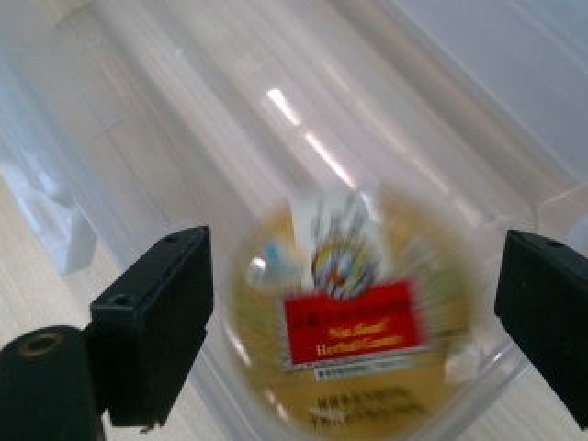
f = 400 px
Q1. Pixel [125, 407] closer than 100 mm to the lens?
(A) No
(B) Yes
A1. (B)

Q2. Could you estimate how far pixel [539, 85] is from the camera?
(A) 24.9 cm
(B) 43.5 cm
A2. (A)

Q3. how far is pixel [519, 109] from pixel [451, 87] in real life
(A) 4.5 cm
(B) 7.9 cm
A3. (A)

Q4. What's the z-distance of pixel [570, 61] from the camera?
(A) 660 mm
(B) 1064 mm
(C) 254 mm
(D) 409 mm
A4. (C)

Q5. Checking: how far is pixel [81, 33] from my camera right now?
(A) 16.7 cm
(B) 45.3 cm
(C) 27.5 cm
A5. (C)

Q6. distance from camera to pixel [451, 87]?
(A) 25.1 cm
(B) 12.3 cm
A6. (A)

